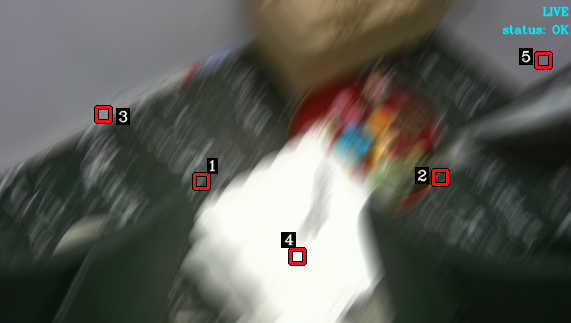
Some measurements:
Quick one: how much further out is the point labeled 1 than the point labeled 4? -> Roughly 29.7 cm.
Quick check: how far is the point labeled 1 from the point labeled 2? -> It comes to 47.1 cm.
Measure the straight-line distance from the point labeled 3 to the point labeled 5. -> The distance is about 95.0 cm.
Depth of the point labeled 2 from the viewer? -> Roughly 57.7 cm.
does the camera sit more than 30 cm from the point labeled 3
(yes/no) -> Yes.
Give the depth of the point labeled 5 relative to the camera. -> Its depth is about 62.2 cm.
